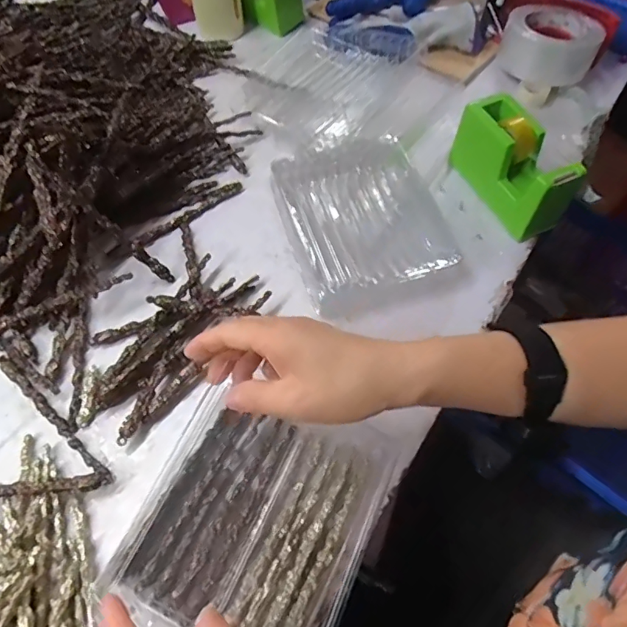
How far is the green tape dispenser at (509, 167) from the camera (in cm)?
48.6
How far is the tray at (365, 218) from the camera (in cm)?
48.8
